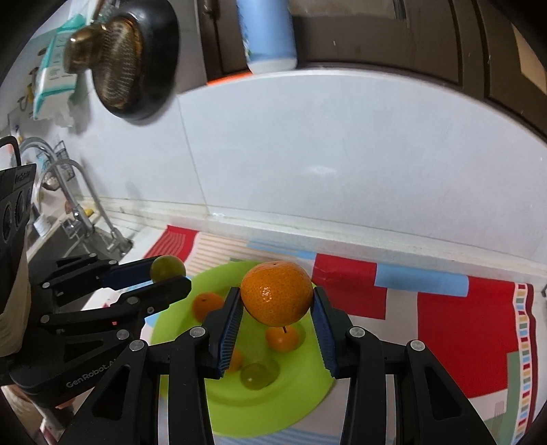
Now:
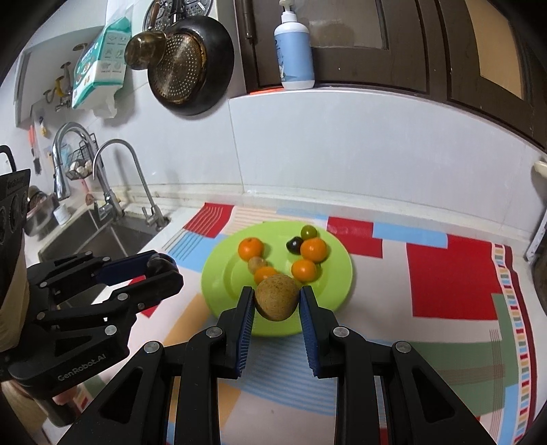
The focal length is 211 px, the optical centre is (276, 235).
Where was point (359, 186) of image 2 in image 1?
[361, 214]
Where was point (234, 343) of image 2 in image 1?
on the gripper
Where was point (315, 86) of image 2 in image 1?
[298, 67]
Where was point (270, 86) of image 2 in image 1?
[236, 71]
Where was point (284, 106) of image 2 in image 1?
[251, 100]
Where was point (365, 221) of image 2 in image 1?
[366, 261]
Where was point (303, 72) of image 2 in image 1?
[278, 47]
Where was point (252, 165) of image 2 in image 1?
[215, 183]
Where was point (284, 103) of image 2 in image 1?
[253, 95]
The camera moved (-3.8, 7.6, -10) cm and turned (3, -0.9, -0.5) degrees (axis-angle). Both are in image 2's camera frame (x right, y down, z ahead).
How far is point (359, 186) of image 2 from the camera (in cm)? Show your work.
In image 1: (361, 214)
Lens distortion: too large to triangulate
Depth ≈ 35.0 cm
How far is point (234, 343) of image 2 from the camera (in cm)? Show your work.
In image 1: it moves with the camera, so can't triangulate
Depth ≈ 7.2 cm
